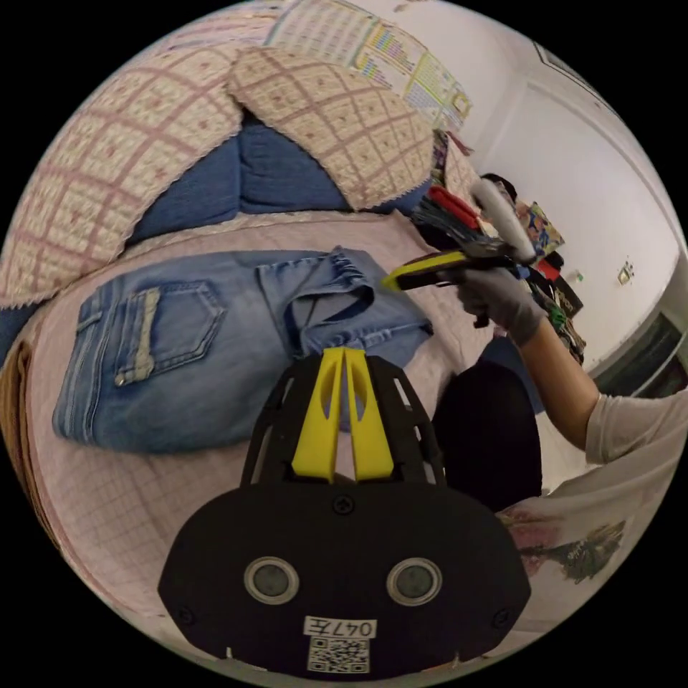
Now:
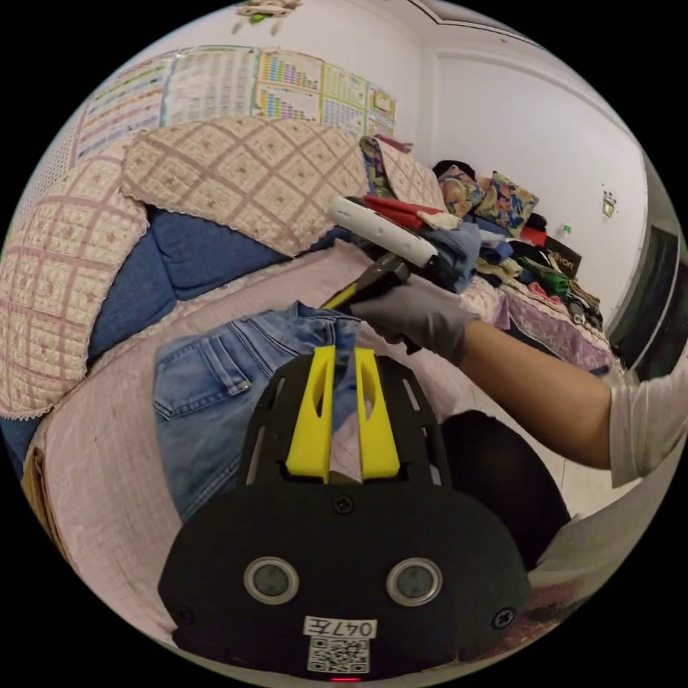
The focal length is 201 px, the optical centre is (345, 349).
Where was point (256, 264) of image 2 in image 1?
[325, 205]
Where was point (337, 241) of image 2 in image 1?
[395, 211]
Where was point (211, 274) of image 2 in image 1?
[284, 197]
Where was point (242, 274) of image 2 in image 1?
[309, 209]
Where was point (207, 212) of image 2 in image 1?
[304, 141]
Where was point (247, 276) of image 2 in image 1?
[313, 212]
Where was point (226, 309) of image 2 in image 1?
[301, 232]
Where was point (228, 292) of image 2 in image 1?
[296, 219]
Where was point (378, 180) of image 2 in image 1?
[436, 172]
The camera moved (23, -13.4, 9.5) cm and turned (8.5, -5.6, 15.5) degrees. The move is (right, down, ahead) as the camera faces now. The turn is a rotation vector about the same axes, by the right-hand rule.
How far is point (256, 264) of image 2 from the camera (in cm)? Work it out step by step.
In image 1: (325, 205)
Lens distortion: too large to triangulate
Estimated depth ≈ 82.7 cm
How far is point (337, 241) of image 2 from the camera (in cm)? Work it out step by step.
In image 1: (395, 211)
Lens distortion: too large to triangulate
Estimated depth ≈ 97.0 cm
